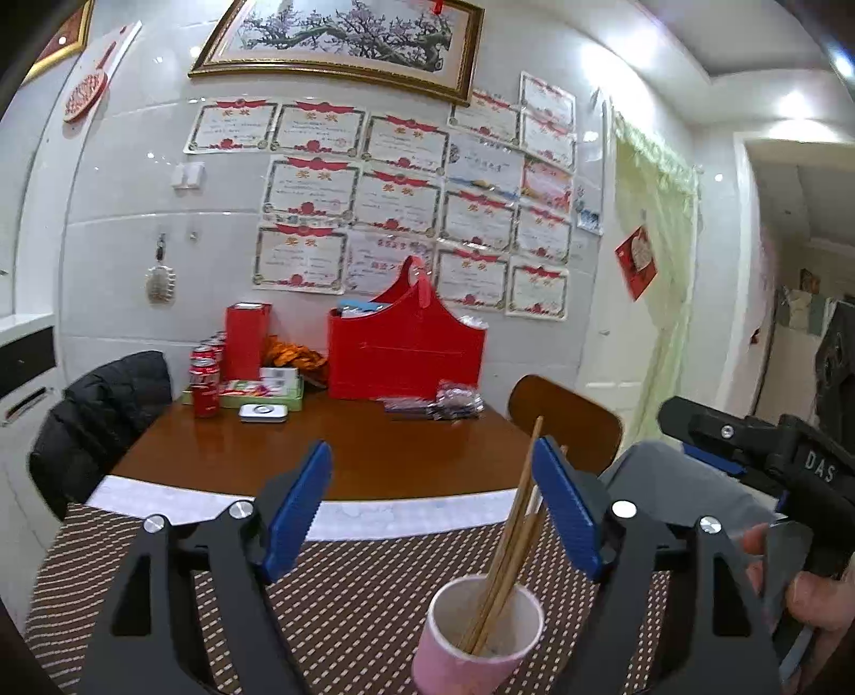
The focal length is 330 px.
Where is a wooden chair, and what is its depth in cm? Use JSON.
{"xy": [567, 423], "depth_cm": 84.1}
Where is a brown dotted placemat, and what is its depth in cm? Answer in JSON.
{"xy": [348, 599], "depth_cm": 26.2}
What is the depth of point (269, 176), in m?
0.77
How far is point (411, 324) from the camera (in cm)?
80.4
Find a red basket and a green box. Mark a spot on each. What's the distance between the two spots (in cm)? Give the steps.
Red basket: at (406, 348), depth ≈ 82.1 cm
Green box: at (296, 403), depth ≈ 69.6 cm
Gap across the image ≈ 27.4 cm
Depth gap = 82.1 − 69.6 = 12.5 cm
Distance = √(gap across the image² + depth gap²) = √(27.4² + 12.5²) = 30.1 cm
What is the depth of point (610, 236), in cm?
128.1
